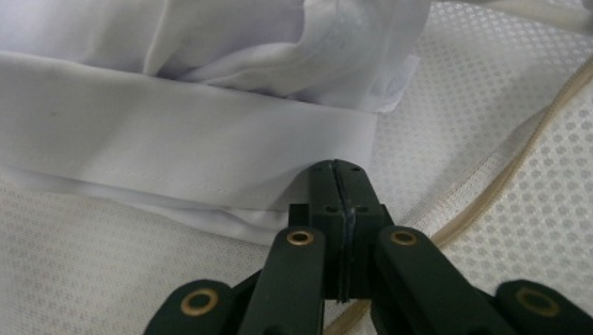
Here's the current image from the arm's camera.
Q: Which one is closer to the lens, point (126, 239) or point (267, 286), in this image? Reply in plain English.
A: Of point (126, 239) and point (267, 286), nearest the camera position is point (267, 286).
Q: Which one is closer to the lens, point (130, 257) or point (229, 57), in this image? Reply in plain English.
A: Of point (130, 257) and point (229, 57), nearest the camera position is point (229, 57).
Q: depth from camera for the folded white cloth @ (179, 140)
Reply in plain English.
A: The folded white cloth @ (179, 140) is at a depth of 0.099 m.
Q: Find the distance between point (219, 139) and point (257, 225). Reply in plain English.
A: Measured in 3D, the distance from point (219, 139) to point (257, 225) is 0.030 m.
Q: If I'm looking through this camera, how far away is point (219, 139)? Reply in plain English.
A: From the viewpoint of this photo, point (219, 139) is 0.098 m away.
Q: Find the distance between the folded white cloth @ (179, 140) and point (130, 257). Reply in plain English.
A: Straight-line distance, the folded white cloth @ (179, 140) to point (130, 257): 0.052 m.
